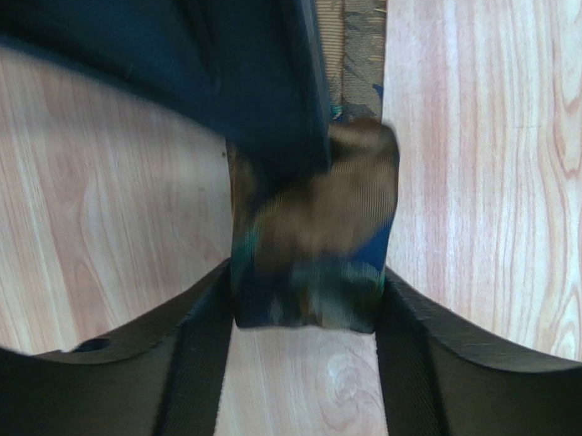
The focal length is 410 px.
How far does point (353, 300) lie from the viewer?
11.7 centimetres

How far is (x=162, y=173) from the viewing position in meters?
0.15

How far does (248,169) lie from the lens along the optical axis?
0.363ft

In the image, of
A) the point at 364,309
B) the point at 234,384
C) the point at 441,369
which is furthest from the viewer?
the point at 234,384

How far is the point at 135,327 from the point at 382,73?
0.11 meters

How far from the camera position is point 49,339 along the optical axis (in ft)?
0.56

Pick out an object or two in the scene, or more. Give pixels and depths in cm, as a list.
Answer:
- small roll (314,246): 11.1 cm

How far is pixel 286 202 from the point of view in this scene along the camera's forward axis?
0.363ft

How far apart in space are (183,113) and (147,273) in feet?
0.29

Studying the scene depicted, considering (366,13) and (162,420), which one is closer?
(162,420)

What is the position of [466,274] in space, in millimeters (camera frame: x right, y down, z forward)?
(70, 22, 158)

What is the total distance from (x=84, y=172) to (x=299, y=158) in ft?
0.31

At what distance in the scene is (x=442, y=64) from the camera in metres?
0.14

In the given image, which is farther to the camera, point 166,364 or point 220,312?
point 220,312

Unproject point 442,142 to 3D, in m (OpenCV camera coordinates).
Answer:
(0.056, -0.028, 0.148)

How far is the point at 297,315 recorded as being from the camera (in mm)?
117

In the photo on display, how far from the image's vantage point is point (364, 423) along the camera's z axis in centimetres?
17.3

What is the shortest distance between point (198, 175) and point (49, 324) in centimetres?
8.8
